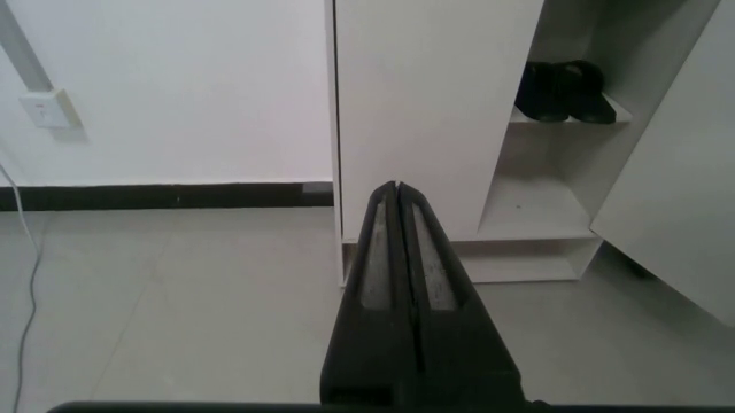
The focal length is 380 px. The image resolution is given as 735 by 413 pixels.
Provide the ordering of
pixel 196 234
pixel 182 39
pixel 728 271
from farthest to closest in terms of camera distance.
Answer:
pixel 196 234 → pixel 182 39 → pixel 728 271

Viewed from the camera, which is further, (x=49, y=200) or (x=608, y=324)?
(x=49, y=200)

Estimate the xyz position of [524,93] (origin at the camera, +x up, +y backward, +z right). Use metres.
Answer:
(0.189, -0.594, 0.252)

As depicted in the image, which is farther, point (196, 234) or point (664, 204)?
point (196, 234)

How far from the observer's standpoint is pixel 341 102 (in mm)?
453

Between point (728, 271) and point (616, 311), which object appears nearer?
point (728, 271)

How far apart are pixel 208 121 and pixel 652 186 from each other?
2.522ft

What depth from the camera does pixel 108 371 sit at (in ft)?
1.965

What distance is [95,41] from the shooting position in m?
0.633

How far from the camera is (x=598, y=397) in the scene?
1.883 feet

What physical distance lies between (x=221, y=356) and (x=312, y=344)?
5.96 inches

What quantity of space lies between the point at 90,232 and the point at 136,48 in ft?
1.388

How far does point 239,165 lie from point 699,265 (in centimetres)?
81.3

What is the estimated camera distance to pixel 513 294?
0.720 metres

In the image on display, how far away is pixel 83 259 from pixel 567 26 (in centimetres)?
103.5

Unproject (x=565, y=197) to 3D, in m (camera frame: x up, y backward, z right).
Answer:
(0.027, -0.723, 0.387)

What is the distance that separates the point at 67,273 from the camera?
0.741 metres

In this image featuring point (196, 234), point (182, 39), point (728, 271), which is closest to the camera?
point (728, 271)

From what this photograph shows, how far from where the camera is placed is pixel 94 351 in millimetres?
622

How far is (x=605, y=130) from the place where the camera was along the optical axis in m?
0.629

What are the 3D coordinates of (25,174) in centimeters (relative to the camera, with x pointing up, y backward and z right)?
(7.9, -79.5, -72.8)

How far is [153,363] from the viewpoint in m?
0.605

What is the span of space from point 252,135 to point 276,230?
0.678 feet
